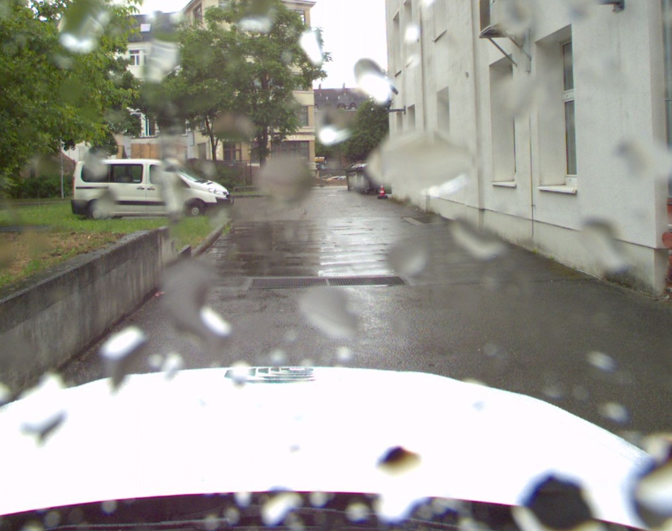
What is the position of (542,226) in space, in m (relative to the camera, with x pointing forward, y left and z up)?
(9.09, -3.15, 0.67)

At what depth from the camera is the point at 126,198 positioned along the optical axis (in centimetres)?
1534

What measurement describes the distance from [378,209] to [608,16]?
1121 cm

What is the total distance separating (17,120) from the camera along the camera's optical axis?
6.70 meters

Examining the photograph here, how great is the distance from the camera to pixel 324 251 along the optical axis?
10177mm

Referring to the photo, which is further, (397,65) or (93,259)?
(397,65)

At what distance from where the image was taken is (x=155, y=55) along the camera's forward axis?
59858 millimetres

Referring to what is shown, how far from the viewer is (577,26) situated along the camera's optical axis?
7294 mm

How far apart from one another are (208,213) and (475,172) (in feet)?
23.4

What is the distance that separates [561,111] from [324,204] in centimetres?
1207

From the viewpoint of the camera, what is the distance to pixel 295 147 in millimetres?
63055

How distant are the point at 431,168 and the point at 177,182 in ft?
24.0

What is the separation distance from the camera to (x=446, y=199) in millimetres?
14420

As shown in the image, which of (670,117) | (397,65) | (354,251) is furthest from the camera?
(397,65)

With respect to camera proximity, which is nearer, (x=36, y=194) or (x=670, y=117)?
(x=670, y=117)

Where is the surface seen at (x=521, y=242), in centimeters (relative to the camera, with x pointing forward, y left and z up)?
(999, -309, 47)

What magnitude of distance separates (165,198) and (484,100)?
9.23 metres

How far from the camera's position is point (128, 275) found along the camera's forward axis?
5.76 m

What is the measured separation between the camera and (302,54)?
1290 inches

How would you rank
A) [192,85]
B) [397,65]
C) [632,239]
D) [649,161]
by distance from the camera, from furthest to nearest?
[192,85] > [397,65] > [632,239] > [649,161]

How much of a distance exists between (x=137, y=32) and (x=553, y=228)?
21.7ft

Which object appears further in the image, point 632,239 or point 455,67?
point 455,67

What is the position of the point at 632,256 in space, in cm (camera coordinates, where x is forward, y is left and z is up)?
(691, -334, 16)
